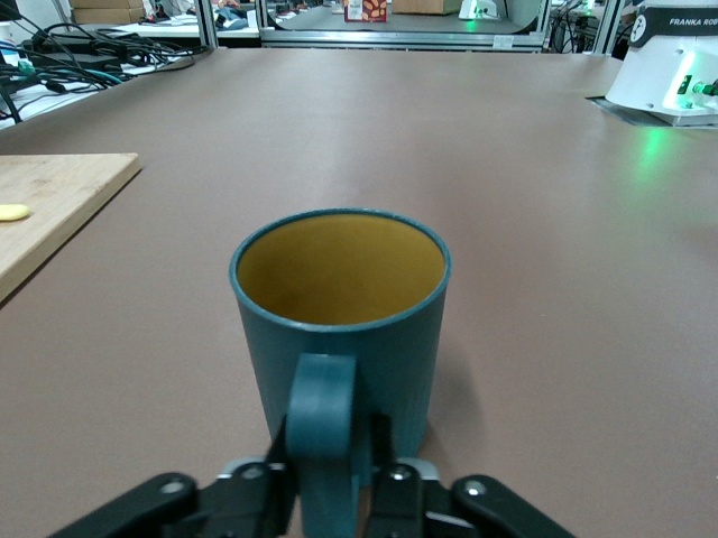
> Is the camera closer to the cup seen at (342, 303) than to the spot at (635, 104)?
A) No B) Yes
B) Yes
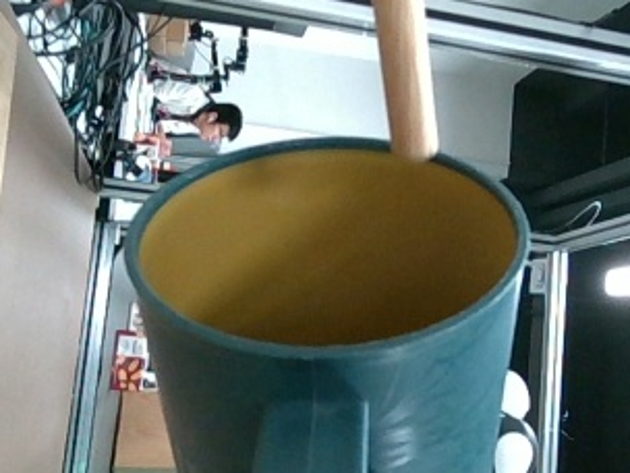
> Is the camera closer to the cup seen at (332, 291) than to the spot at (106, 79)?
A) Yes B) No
A) Yes
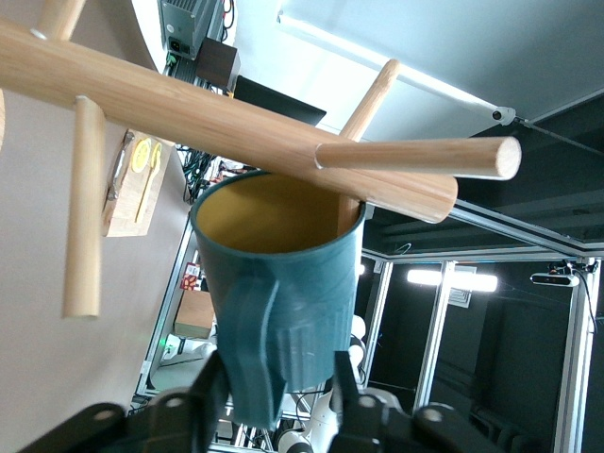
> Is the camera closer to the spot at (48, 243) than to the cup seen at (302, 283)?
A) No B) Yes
A) No
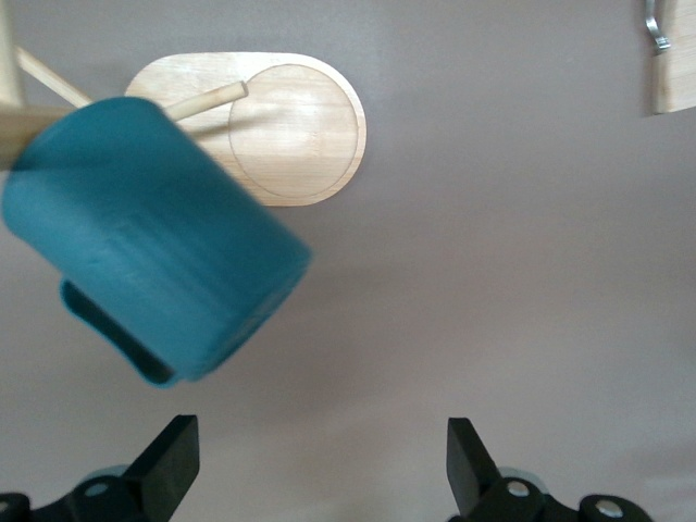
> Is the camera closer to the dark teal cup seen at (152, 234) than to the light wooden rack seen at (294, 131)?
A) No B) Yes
B) Yes
